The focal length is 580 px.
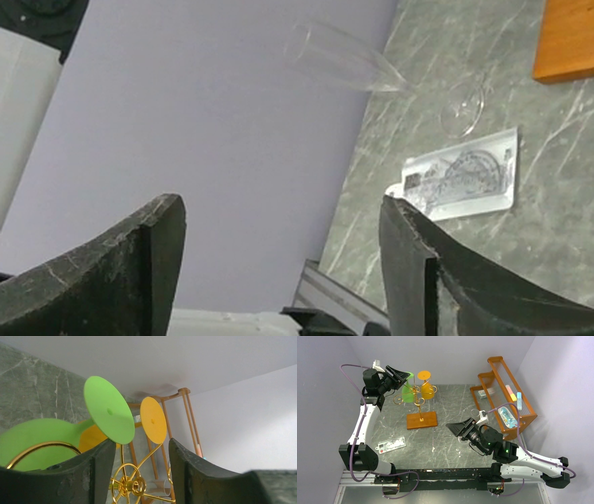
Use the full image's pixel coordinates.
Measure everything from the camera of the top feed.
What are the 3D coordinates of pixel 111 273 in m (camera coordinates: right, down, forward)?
(-0.031, 0.017, 0.097)

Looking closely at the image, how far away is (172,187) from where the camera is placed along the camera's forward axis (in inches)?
30.32

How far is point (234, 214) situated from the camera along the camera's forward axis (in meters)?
0.807

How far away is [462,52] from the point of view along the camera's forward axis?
66.8 cm

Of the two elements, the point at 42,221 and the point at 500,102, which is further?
the point at 42,221

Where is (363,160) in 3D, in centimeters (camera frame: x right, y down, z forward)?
(9.1, -1.1, 80.2)

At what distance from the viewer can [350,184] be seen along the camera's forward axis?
2.672ft

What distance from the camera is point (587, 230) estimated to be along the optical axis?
46.3 centimetres

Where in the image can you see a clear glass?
(348, 57)

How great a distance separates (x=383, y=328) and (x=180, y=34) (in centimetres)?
44.0

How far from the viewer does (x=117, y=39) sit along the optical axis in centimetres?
72.3

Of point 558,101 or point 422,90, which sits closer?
point 558,101

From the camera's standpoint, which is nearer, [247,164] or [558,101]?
[558,101]

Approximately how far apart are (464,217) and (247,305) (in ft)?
1.202

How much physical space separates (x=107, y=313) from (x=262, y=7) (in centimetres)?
73.2

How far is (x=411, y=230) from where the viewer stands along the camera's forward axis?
0.372ft

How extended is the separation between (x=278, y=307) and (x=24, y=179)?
0.382 metres

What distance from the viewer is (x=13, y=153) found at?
39.6cm
